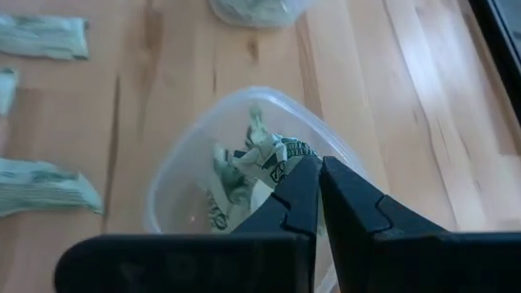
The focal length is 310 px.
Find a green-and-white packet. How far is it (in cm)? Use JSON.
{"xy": [34, 186], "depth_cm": 13.4}
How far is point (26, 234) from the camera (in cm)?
13.6
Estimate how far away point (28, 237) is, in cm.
13.6
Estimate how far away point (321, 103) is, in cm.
22.7
